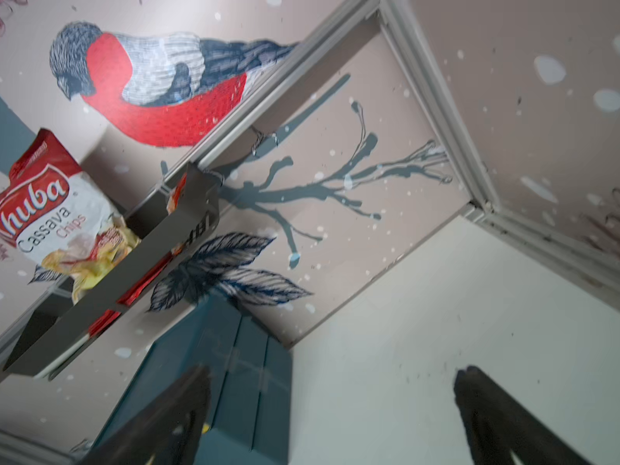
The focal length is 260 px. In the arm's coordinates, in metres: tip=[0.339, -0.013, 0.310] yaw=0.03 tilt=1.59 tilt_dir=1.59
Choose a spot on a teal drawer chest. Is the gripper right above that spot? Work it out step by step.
Teal drawer chest: at (235, 362)
Spot straight below the gripper: below the picture
Gap right in the picture ≈ -0.307 m
Gap up in the picture ≈ 0.250 m
Picture right, in the arm's axes = (cos(yaw), sin(yaw)) = (cos(0.03), sin(0.03)) = (1.000, 0.030)
Picture up, in the arm's axes = (-sin(yaw), cos(yaw)) = (-0.030, 1.000)
Move = gap right × picture right + gap up × picture up = -0.307 × (1.000, 0.030) + 0.250 × (-0.030, 1.000) = (-0.315, 0.241) m
New position = tip + move = (0.339, -0.013) + (-0.315, 0.241) = (0.024, 0.228) m
Distance to move = √((-0.315)² + 0.241²) = 0.397 m
Lined up (within 0.02 m)? 0.397 ≥ 0.02, so no
